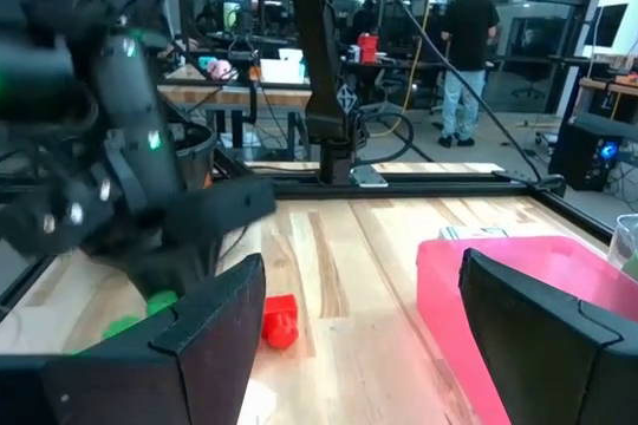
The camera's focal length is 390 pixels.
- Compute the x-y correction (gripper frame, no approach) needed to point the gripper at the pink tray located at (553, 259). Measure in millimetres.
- right 231 mm and down 145 mm
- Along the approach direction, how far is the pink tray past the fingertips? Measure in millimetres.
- 280 mm
